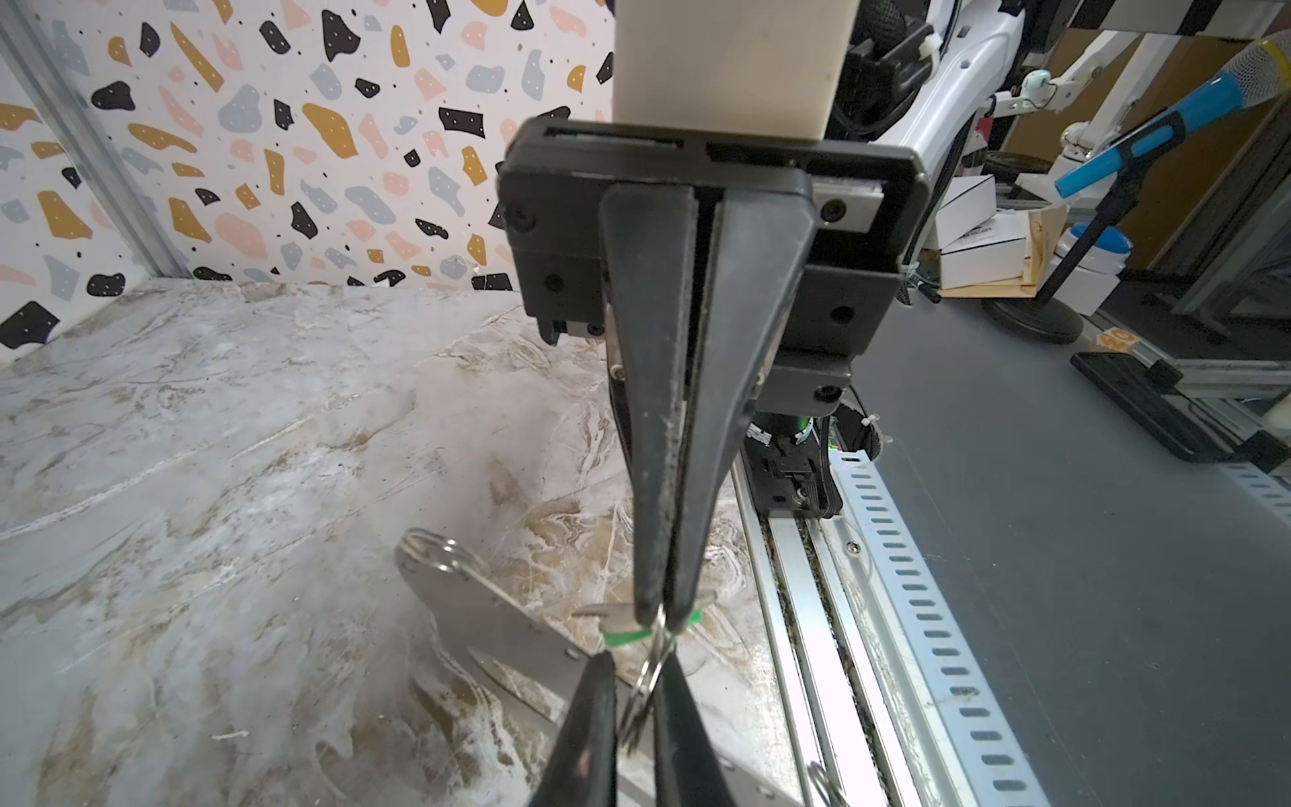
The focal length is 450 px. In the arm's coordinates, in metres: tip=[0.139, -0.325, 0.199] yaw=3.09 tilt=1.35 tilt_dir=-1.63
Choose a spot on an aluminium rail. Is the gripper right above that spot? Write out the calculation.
Aluminium rail: pixel (804, 559)
Spot straight below the gripper: (638, 676)
Gap right in the image ≈ 0.131 m
Gap up in the image ≈ 0.158 m
Image right, in the arm's axes = (cos(yaw), sin(yaw)) = (cos(3.09), sin(3.09)) = (-0.999, 0.052)
Image up, in the arm's axes = (-sin(yaw), cos(yaw)) = (-0.052, -0.999)
Move = gap right × image right + gap up × image up = 0.131 × (-0.999, 0.052) + 0.158 × (-0.052, -0.999) = (-0.139, -0.151) m
Target = tip + move = (0.139, -0.325) + (-0.139, -0.151) = (0.000, -0.476) m
Distance to move = √((-0.139)² + (-0.151)²) = 0.205 m
Lined up (within 0.02 m)? 0.205 ≥ 0.02, so no
